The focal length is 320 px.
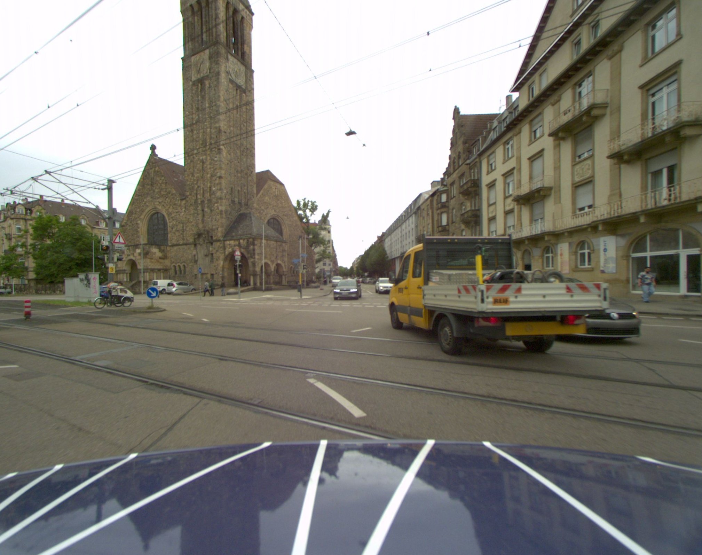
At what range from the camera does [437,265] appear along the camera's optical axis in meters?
6.97

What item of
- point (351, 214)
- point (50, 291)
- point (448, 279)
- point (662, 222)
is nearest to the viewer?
point (448, 279)

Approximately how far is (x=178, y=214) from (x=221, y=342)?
42667mm

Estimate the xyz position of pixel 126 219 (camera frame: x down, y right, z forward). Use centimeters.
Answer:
(-935, -3622, 4805)

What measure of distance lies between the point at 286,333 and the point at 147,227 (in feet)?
161

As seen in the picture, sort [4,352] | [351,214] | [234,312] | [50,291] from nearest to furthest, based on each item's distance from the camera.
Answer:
[4,352] < [234,312] < [351,214] < [50,291]

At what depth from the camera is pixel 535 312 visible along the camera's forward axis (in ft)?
16.0

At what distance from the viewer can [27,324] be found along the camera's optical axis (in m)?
11.1

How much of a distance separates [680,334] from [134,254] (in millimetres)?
51129

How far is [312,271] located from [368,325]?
5646 centimetres

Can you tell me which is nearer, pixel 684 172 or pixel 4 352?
pixel 4 352

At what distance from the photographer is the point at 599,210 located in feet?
68.8

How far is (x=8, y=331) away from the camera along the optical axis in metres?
9.60

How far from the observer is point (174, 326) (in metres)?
10.8

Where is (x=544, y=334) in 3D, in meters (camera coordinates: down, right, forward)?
(0.93, 3.10, 5.43)

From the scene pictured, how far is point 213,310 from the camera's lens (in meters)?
16.3

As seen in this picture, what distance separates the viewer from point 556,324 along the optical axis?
4921 millimetres

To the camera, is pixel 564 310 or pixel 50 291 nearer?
pixel 564 310

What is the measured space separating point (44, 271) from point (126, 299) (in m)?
53.7

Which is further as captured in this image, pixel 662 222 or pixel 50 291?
pixel 50 291

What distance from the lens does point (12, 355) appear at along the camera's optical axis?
6.54 metres

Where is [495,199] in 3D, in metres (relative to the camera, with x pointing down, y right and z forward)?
(-8.18, 15.09, 35.16)

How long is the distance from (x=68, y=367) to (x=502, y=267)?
904 cm
